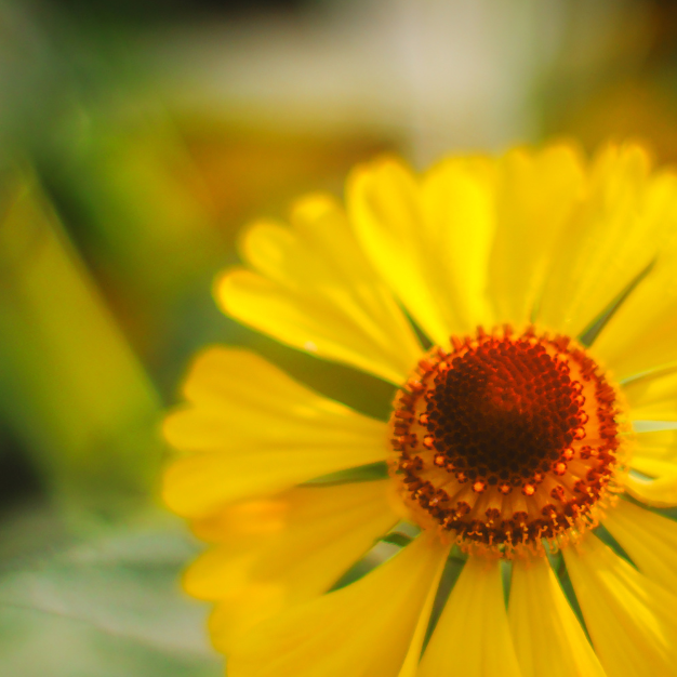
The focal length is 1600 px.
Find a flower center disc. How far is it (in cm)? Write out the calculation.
Position in the image: (507, 439)
Edge pixels: (393, 449), (624, 428)
Size in the image = √((624 - 393)² + (449 - 428)²) = 232 px
True size ≈ 1.7 cm
Depth = focal length · true size / size in the image = 1600 · 1.7 / 232 = 11.7 cm
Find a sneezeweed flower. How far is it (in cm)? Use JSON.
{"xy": [515, 477], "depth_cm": 11.3}
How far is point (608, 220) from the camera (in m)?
0.12
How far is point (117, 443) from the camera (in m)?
0.18
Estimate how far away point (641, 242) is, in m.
0.12
